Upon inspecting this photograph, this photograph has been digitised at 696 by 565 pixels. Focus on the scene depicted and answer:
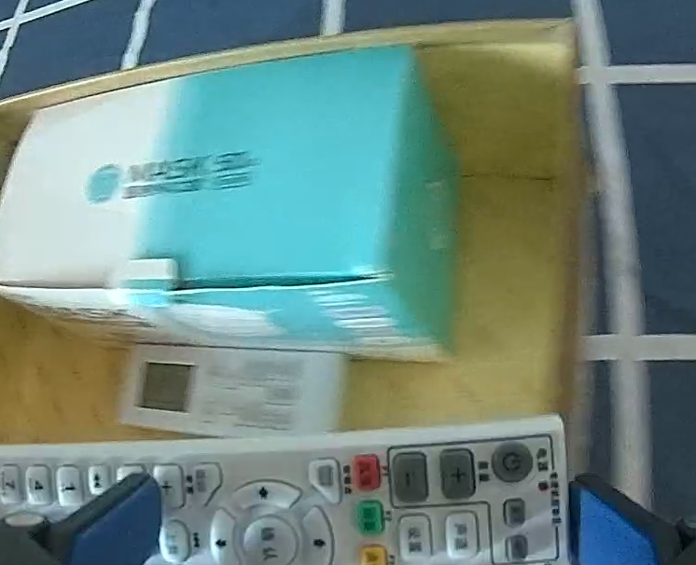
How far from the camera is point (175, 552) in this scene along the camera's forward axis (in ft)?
0.431

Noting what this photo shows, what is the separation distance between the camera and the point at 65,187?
304 millimetres

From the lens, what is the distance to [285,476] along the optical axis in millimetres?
131

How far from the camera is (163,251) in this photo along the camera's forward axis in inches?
10.68

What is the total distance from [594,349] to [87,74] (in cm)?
41.2

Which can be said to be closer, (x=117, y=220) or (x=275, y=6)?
(x=117, y=220)

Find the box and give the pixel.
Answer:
(558,217)

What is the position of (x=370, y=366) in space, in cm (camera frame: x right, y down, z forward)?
(1.1, 4.0, 33.2)

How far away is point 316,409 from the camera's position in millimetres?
312

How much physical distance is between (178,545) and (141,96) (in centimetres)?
23.0

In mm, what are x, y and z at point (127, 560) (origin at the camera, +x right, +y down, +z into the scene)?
(-38, 47, 109)

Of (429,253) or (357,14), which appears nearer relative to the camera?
(429,253)

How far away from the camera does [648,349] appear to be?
0.984 ft

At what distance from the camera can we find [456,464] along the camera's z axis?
0.127m

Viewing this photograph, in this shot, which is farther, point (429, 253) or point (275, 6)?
point (275, 6)

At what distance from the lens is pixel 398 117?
0.251 m

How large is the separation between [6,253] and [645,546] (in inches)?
11.83

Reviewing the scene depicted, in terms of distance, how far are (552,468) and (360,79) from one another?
182 millimetres
